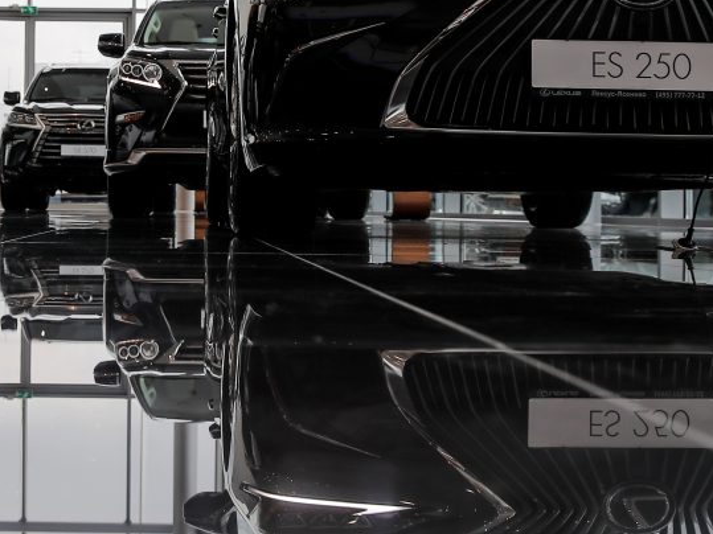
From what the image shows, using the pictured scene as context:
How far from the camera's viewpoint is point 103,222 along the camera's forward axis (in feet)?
21.0

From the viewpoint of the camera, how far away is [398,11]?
2529mm

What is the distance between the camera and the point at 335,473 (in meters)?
0.74

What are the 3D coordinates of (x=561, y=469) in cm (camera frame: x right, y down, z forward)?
(11, 11, 76)

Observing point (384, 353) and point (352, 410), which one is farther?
point (384, 353)

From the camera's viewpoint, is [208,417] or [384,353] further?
[384,353]

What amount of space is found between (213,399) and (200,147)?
5474 millimetres

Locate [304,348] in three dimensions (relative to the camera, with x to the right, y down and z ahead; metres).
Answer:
(-0.05, 0.07, 1.29)

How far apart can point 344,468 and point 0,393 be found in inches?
15.5

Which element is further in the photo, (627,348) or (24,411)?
(627,348)

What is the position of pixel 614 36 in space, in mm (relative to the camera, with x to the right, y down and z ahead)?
(460, -414, 2535)

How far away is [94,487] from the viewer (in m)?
0.75

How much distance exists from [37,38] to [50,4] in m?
0.53

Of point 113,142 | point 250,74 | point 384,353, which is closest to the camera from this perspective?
point 384,353

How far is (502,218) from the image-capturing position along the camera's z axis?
9.17m

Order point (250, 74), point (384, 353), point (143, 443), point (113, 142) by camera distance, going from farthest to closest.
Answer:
point (113, 142) > point (250, 74) > point (384, 353) > point (143, 443)

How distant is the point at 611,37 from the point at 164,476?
192cm

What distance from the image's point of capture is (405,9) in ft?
8.29

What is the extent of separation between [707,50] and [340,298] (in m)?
1.06

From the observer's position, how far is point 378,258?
293 cm

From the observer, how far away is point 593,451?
2.69 ft

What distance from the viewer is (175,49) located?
6574mm

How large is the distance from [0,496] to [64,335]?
79cm
